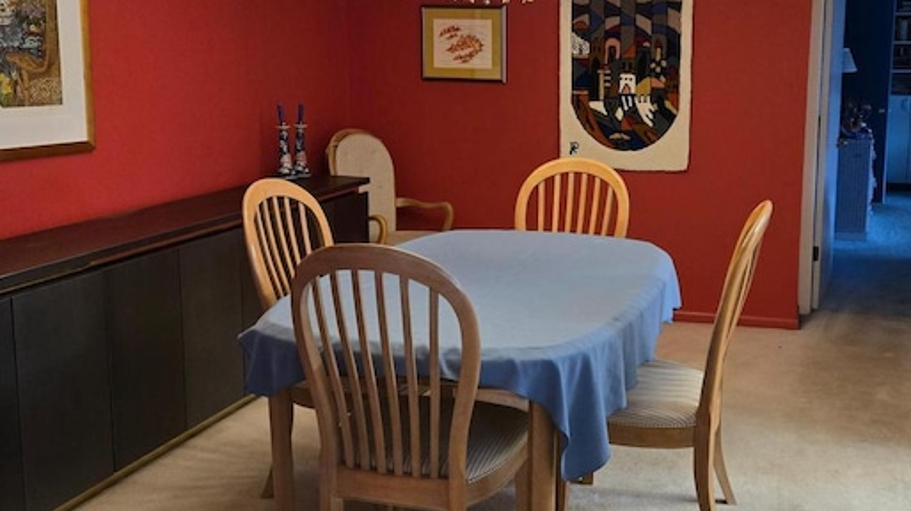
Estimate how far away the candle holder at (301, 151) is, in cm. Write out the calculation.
Endpoints: (300, 117), (300, 178)
Physical span ≈ 30.7 cm
Span in the image = 178 - 117 = 61 px
Focal length ≈ 950 px
Distance from the camera = focal length × physical span / span in the image = 950 × 30.7 / 61 = 478.1 cm
